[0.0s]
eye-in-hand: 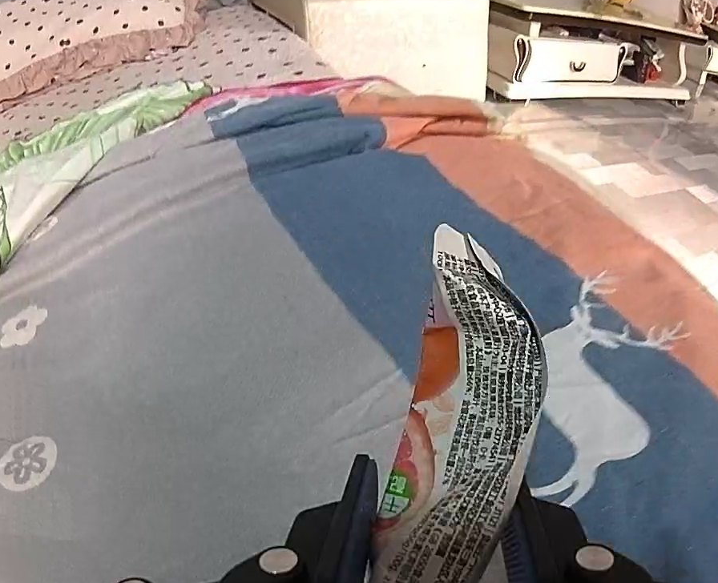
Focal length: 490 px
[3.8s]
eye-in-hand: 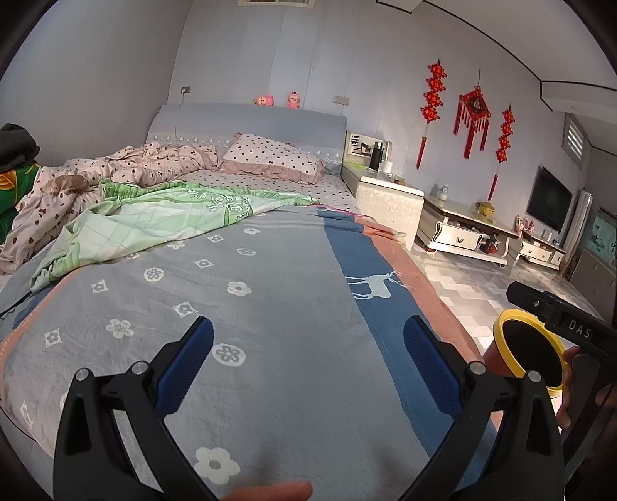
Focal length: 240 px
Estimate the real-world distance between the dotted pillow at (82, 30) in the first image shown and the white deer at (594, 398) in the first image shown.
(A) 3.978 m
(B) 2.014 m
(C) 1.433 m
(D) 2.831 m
C
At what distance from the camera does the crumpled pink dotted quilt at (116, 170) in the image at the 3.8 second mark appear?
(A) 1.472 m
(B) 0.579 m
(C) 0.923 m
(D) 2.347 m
C
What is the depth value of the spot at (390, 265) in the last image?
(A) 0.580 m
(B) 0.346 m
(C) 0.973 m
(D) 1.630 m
A
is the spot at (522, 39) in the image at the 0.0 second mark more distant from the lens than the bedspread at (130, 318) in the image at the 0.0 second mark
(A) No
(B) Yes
B
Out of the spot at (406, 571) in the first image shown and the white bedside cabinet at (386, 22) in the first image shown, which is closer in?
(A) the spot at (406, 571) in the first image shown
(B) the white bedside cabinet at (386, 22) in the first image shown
A
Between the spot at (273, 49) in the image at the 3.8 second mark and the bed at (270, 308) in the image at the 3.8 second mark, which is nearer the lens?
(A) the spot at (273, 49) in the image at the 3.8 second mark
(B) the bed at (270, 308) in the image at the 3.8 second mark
B
